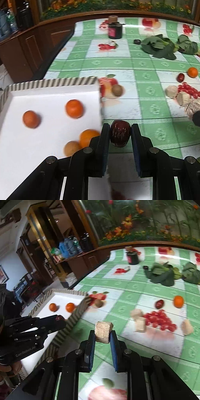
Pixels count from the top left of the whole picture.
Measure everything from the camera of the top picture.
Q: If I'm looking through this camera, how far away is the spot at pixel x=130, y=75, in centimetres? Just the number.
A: 27.7
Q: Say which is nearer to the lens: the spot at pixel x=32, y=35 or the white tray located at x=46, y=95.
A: white tray located at x=46, y=95
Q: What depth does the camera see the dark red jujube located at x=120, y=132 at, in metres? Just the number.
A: 0.111
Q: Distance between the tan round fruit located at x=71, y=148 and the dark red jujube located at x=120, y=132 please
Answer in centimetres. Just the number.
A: 8.3
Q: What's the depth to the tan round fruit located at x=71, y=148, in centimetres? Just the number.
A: 15.7
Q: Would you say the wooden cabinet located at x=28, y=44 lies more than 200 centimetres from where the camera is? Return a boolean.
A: False
